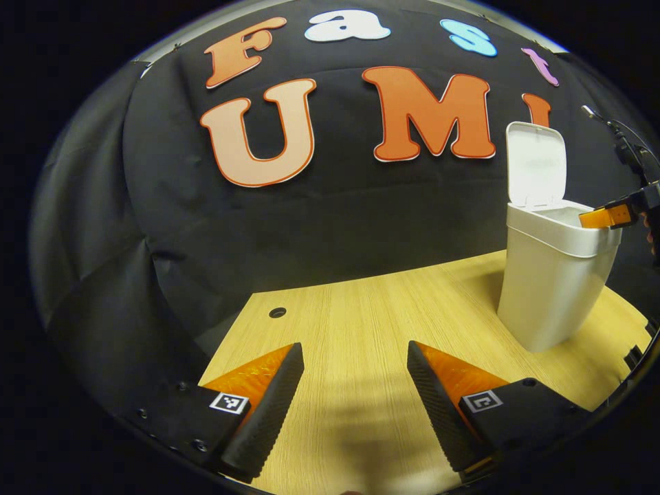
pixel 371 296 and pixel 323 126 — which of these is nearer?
pixel 323 126

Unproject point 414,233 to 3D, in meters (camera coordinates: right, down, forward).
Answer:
(0.235, -0.046, 0.577)

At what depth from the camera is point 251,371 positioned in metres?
0.10

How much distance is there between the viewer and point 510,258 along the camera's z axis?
328mm

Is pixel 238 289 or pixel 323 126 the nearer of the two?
pixel 323 126

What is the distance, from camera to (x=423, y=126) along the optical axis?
428mm

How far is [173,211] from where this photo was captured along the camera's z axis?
18.69 inches

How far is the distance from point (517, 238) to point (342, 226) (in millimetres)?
408

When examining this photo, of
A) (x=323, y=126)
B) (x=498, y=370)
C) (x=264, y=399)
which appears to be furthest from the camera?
(x=323, y=126)

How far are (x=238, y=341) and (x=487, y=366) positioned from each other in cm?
59.6

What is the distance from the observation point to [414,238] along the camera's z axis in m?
0.59

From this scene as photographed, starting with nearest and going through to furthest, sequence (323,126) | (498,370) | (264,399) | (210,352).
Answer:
(264,399)
(498,370)
(323,126)
(210,352)

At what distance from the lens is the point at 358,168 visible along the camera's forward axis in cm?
48.6

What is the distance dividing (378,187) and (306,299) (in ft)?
1.35

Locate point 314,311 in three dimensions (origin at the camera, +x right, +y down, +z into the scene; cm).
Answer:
(-4.5, 19.9, 58.0)

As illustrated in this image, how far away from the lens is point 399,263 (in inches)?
24.74

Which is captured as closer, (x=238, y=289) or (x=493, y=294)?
(x=493, y=294)

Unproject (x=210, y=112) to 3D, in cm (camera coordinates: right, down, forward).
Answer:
(-31.1, -38.2, 39.1)

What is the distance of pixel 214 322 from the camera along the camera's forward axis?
605 mm

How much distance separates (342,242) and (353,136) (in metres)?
0.31

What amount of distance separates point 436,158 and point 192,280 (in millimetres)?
765

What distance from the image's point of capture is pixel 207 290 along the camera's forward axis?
0.59 m

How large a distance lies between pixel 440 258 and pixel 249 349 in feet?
2.04
